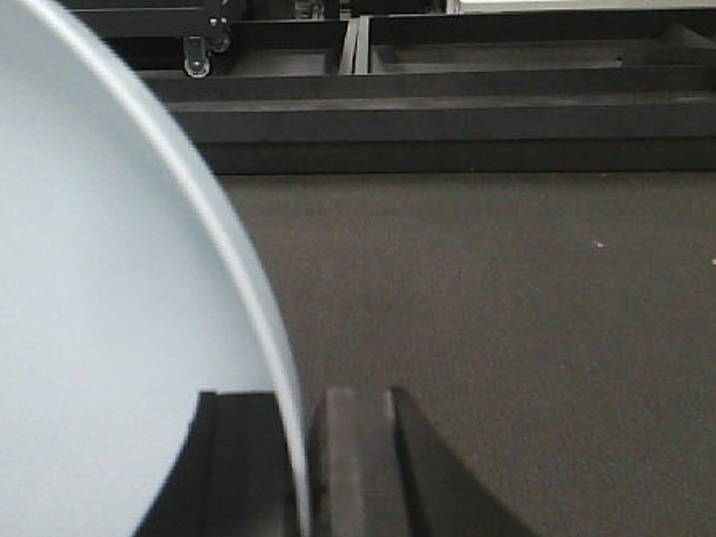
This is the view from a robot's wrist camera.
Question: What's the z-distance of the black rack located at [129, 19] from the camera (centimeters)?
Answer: approx. 156.2 centimeters

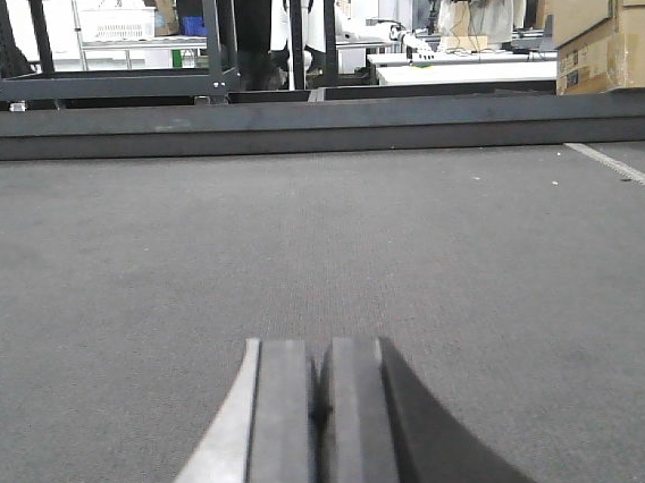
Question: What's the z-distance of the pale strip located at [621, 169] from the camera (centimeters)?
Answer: approx. 77.5 centimeters

